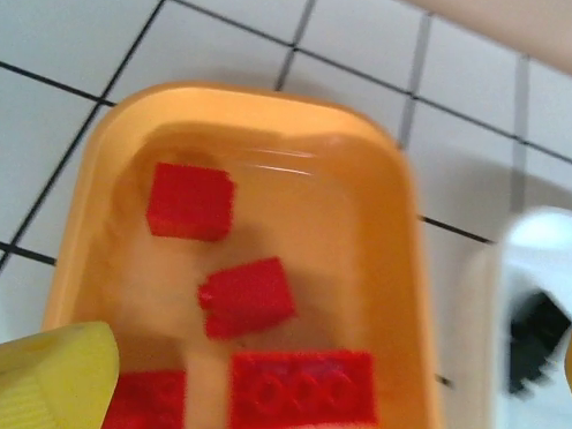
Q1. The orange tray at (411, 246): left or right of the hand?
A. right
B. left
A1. A

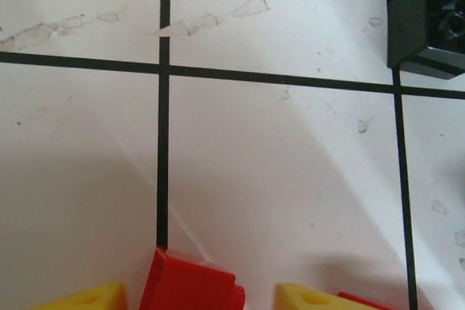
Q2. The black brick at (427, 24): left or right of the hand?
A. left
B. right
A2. B

